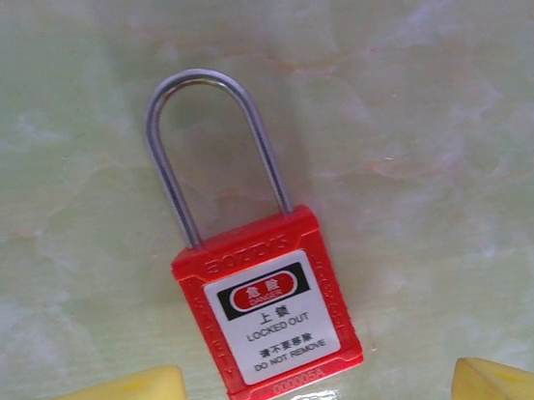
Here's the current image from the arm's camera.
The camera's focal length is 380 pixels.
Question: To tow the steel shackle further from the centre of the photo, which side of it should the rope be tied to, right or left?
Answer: left

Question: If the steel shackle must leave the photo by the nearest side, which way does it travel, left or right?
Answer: left

